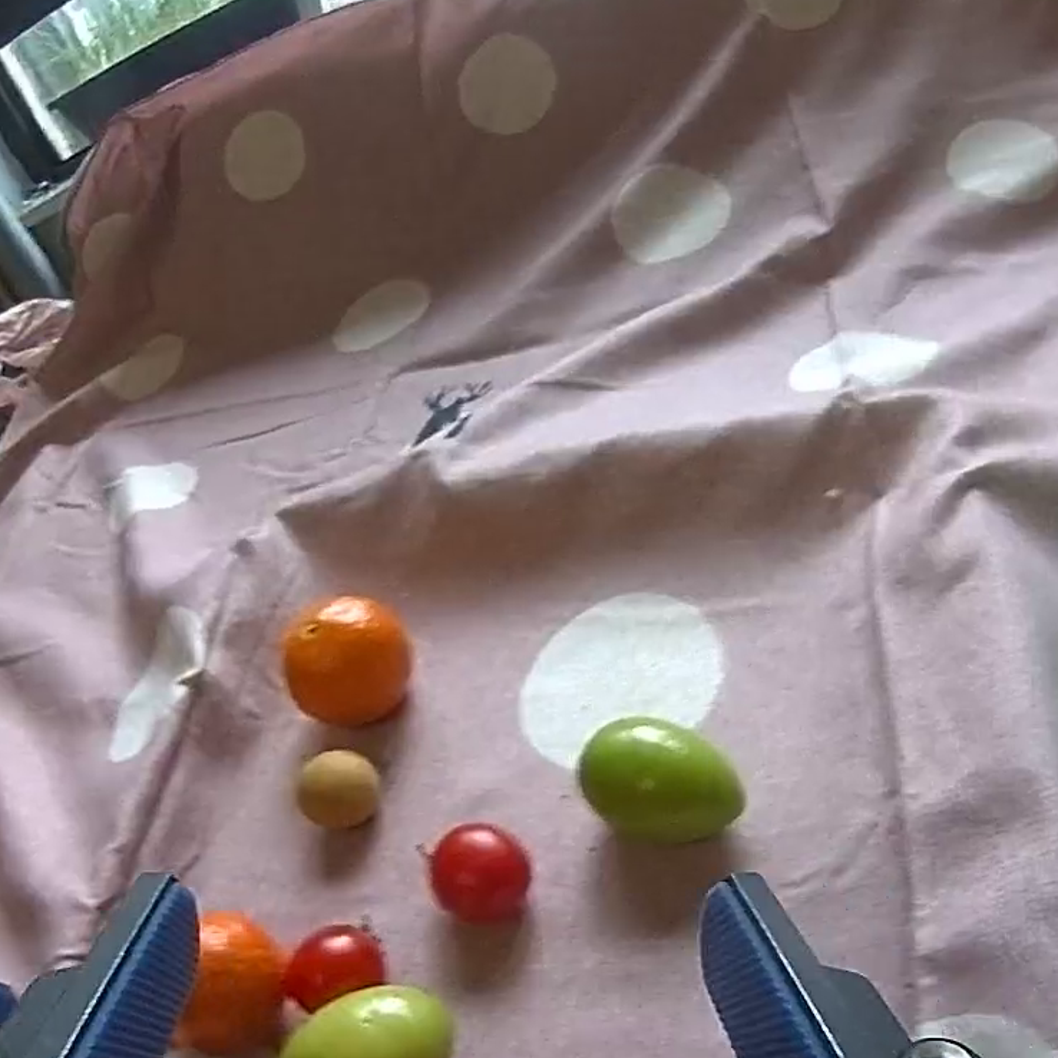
Ignore everything else; how wide is the green fruit at [658, 782]? In m, please. Roughly is fine.
Answer:
0.04
Which is farther out, the green fruit at [658, 782] or the small round yellow-brown fruit at [340, 787]?
Answer:
small round yellow-brown fruit
